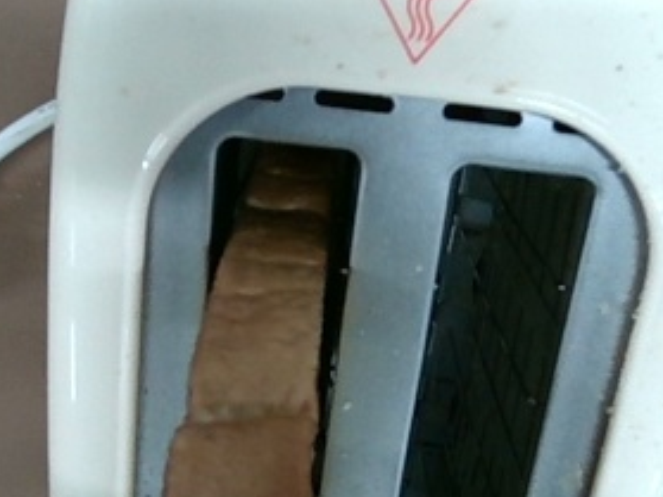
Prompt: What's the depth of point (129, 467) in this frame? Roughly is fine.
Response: approximately 0.18 m

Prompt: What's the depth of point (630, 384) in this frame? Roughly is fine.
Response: approximately 0.17 m

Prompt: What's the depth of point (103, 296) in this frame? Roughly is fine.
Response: approximately 0.17 m

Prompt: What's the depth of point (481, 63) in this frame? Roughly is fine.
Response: approximately 0.15 m

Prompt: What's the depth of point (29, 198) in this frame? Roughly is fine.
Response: approximately 0.33 m

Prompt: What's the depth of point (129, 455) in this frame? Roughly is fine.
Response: approximately 0.18 m

